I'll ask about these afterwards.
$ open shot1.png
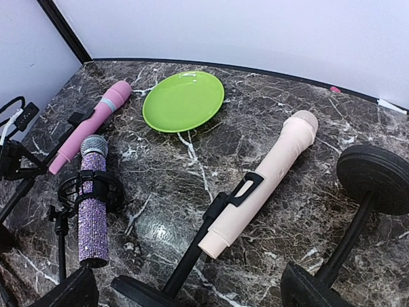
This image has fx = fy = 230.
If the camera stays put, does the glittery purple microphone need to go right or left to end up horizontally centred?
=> Right
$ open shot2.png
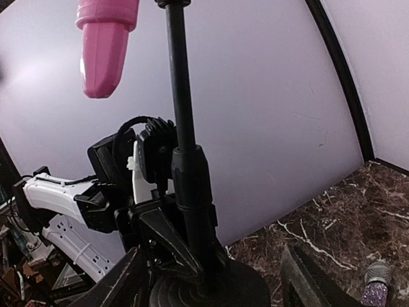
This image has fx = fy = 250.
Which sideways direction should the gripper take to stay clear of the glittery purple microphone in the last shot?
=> Left
